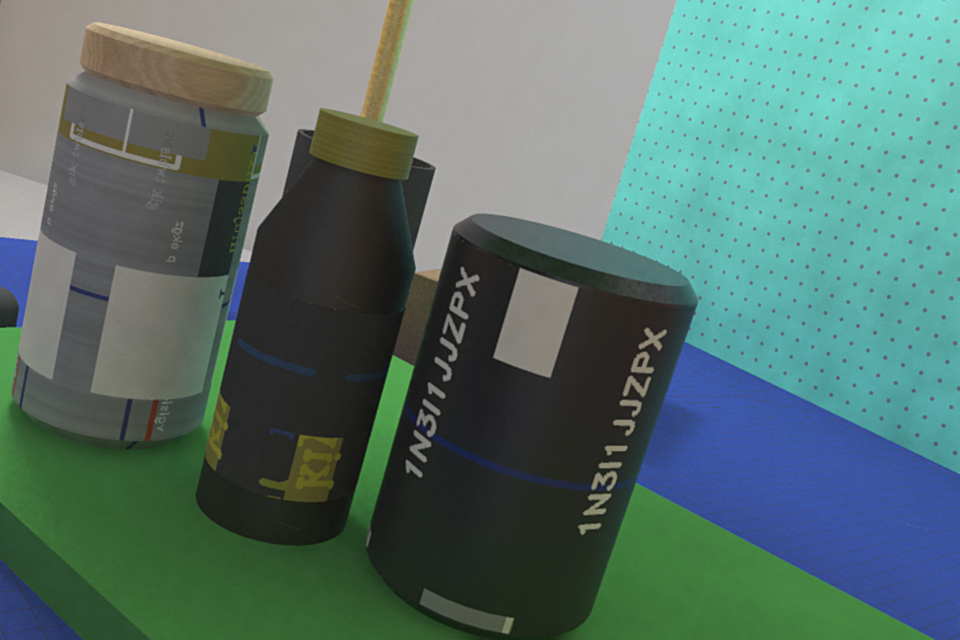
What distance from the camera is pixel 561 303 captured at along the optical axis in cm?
25.3

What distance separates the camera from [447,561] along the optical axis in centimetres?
27.3

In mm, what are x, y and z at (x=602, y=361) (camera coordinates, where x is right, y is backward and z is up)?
(32, -258, -11)

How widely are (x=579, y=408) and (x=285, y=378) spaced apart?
3.38 inches

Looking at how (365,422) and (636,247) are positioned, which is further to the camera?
(636,247)

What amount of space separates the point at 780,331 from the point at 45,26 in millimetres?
4104

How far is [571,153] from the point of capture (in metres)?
3.832

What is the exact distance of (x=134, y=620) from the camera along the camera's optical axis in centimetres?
24.3

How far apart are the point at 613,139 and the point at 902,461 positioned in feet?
10.608

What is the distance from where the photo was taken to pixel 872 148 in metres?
0.737

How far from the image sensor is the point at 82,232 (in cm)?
30.3

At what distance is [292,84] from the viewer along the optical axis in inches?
156.57

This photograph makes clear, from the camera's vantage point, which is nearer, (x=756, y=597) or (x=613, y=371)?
(x=613, y=371)

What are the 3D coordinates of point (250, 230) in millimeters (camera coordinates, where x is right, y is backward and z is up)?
(-960, -4124, 374)

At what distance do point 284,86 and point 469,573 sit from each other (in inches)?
154.64

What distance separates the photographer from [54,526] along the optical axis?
273 millimetres

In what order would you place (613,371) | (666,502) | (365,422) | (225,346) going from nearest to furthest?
1. (613,371)
2. (365,422)
3. (666,502)
4. (225,346)
